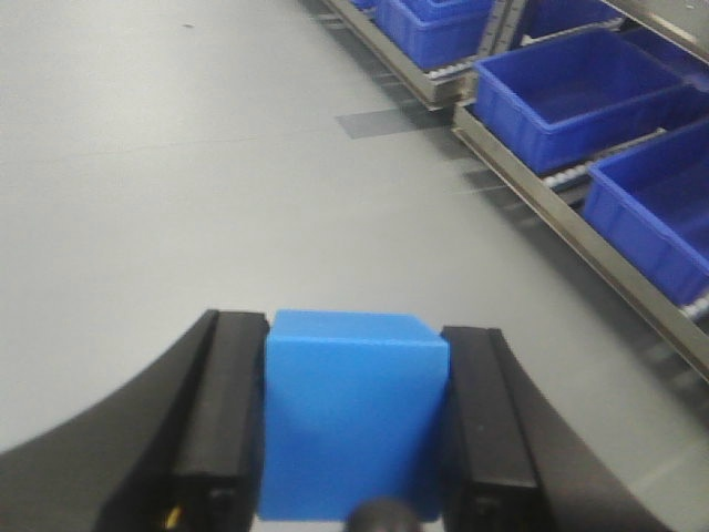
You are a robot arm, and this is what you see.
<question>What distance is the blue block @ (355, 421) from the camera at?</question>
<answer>0.114 metres</answer>
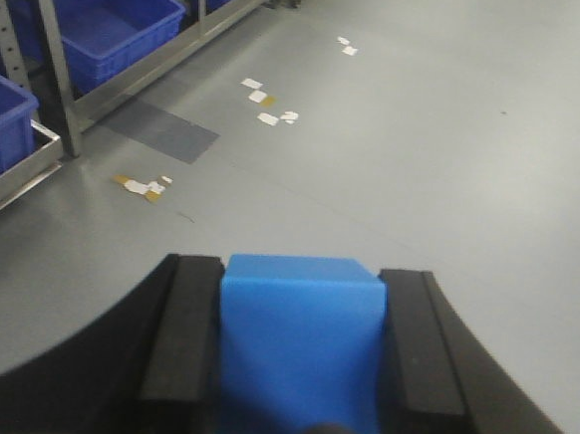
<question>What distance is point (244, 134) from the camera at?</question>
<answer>1.595 metres</answer>
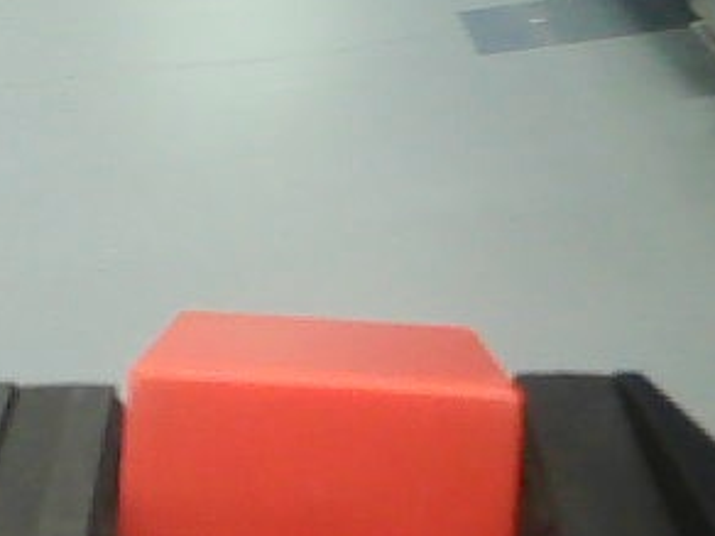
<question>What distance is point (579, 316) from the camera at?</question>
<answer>1.411 metres</answer>
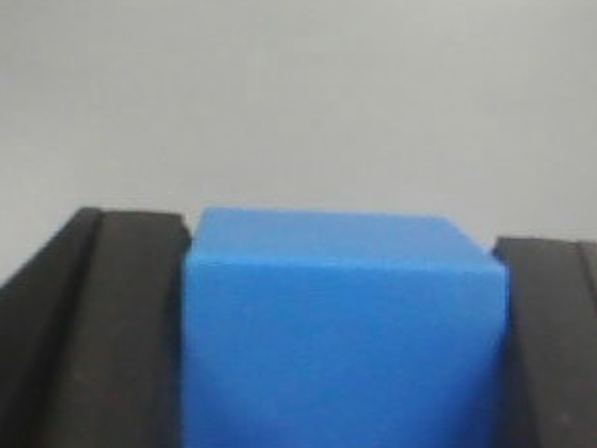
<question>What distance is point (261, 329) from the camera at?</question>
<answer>0.107 metres</answer>
